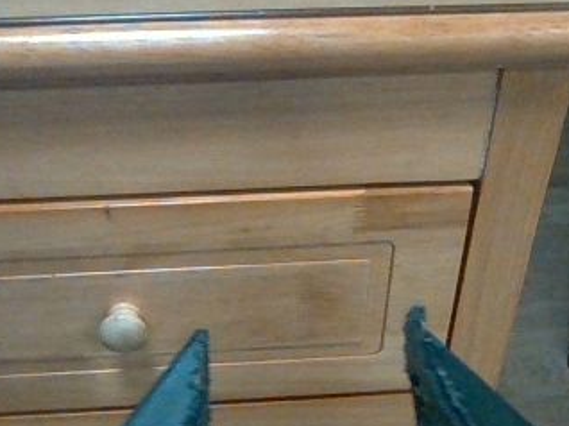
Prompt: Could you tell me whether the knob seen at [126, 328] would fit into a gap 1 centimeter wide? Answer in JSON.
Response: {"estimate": false}

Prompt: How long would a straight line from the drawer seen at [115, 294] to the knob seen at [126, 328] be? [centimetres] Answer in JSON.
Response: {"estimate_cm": 1.9}

